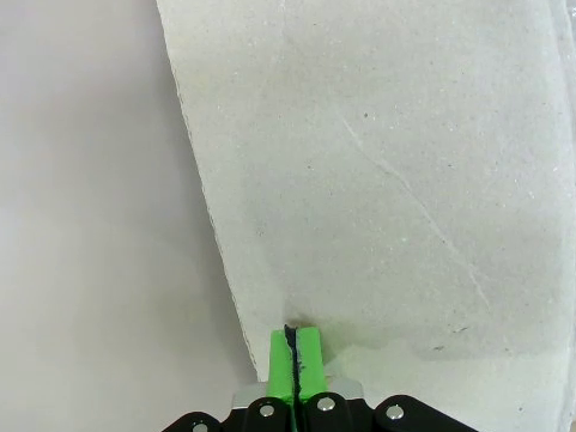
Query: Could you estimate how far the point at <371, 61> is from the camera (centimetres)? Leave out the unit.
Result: 13.2
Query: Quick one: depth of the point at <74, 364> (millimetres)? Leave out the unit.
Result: 196
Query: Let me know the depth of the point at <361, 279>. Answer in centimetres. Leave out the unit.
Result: 15.0
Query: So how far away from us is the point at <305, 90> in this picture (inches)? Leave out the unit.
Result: 5.5
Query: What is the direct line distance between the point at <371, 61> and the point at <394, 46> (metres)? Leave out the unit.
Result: 0.009
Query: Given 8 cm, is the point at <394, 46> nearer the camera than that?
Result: No.
